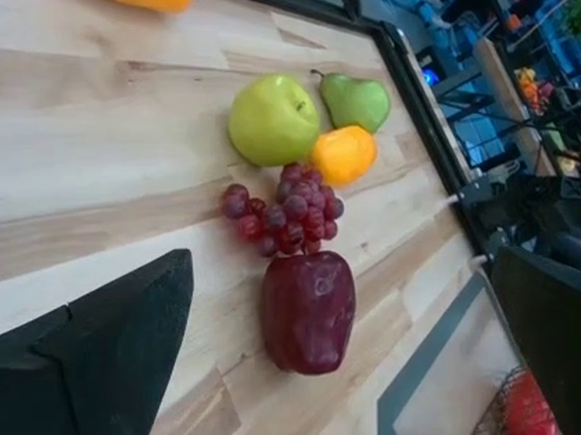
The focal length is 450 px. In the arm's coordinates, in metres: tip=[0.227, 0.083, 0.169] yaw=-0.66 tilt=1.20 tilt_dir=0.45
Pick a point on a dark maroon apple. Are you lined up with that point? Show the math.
Dark maroon apple: pixel (308, 298)
Going straight down, the gripper lands at: (28, 384)
Error right in the picture ≈ 0.133 m
Error up in the picture ≈ 0.069 m
Picture right, in the arm's axes = (cos(yaw), sin(yaw)) = (cos(-0.66), sin(-0.66)) = (0.790, -0.613)
Picture up, in the arm's axes = (-sin(yaw), cos(yaw)) = (0.613, 0.790)
Move = error right · picture right + error up · picture up = 0.133 · (0.790, -0.613) + 0.069 · (0.613, 0.790) = (0.147, -0.027) m
New position = tip + move = (0.227, 0.083) + (0.147, -0.027) = (0.374, 0.056) m
Length of the move = √(0.147² + (-0.027)²) = 0.149 m
Lined up (within 0.02 m)? 0.149 ≥ 0.02, so no
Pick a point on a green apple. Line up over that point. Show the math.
Green apple: pixel (275, 118)
Going straight down, the gripper lands at: (28, 384)
Error right in the picture ≈ 0.095 m
Error up in the picture ≈ 0.208 m
Picture right, in the arm's axes = (cos(yaw), sin(yaw)) = (cos(-0.66), sin(-0.66)) = (0.790, -0.613)
Picture up, in the arm's axes = (-sin(yaw), cos(yaw)) = (0.613, 0.790)
Move = error right · picture right + error up · picture up = 0.095 · (0.790, -0.613) + 0.208 · (0.613, 0.790) = (0.203, 0.106) m
New position = tip + move = (0.227, 0.083) + (0.203, 0.106) = (0.430, 0.189) m
Length of the move = √(0.203² + 0.106²) = 0.229 m
Already lined up (within 0.02 m)? 0.229 ≥ 0.02, so no
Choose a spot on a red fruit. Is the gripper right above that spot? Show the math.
Red fruit: pixel (330, 226)
Going straight down, the gripper lands at: (28, 384)
Error right in the picture ≈ 0.172 m
Error up in the picture ≈ 0.147 m
Picture right, in the arm's axes = (cos(yaw), sin(yaw)) = (cos(-0.66), sin(-0.66)) = (0.790, -0.613)
Picture up, in the arm's axes = (-sin(yaw), cos(yaw)) = (0.613, 0.790)
Move = error right · picture right + error up · picture up = 0.172 · (0.790, -0.613) + 0.147 · (0.613, 0.790) = (0.226, 0.011) m
New position = tip + move = (0.227, 0.083) + (0.226, 0.011) = (0.453, 0.094) m
Length of the move = √(0.226² + 0.011²) = 0.226 m
Lined up (within 0.02 m)? 0.226 ≥ 0.02, so no
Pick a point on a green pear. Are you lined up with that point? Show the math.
Green pear: pixel (355, 96)
Going straight down, the gripper lands at: (28, 384)
Error right in the picture ≈ 0.219 m
Error up in the picture ≈ 0.339 m
Picture right, in the arm's axes = (cos(yaw), sin(yaw)) = (cos(-0.66), sin(-0.66)) = (0.790, -0.613)
Picture up, in the arm's axes = (-sin(yaw), cos(yaw)) = (0.613, 0.790)
Move = error right · picture right + error up · picture up = 0.219 · (0.790, -0.613) + 0.339 · (0.613, 0.790) = (0.381, 0.134) m
New position = tip + move = (0.227, 0.083) + (0.381, 0.134) = (0.608, 0.217) m
Length of the move = √(0.381² + 0.134²) = 0.404 m
Lined up (within 0.02 m)? 0.404 ≥ 0.02, so no
